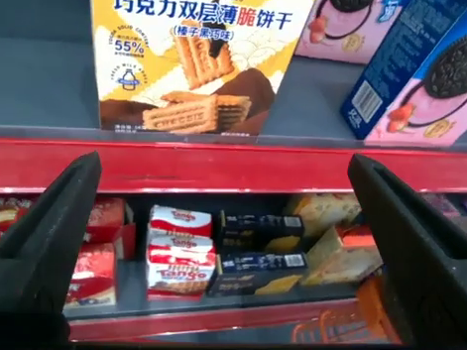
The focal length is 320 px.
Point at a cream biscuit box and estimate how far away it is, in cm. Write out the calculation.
Position in the image: (195, 49)
Opposite edges: (95, 64), (288, 64)
Span in the image = 288 - 95 = 193 px
True span ≈ 11.8 cm
Distance from the camera = focal length · true span / span in the image = 320 · 11.8 / 193 = 19.6 cm
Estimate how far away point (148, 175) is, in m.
0.248
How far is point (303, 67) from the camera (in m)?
0.350
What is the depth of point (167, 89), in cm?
20.6
